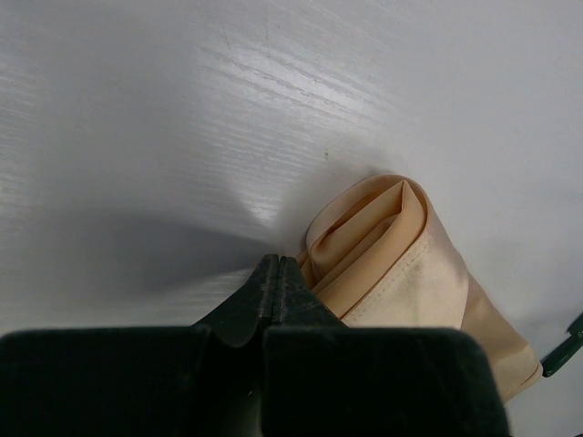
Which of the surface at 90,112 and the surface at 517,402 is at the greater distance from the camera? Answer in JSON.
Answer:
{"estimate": "surface at 517,402"}
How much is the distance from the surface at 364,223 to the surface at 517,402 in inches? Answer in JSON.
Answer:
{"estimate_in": 15.0}
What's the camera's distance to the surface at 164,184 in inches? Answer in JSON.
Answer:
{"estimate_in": 4.8}
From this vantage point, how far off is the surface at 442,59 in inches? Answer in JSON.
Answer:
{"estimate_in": 5.9}
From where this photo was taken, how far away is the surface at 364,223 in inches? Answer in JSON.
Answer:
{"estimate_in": 5.7}
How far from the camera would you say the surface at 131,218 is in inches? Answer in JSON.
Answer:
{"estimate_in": 4.8}
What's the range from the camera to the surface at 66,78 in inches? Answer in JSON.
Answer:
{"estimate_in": 3.8}
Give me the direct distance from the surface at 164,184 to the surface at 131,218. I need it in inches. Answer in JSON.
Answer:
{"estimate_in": 0.6}
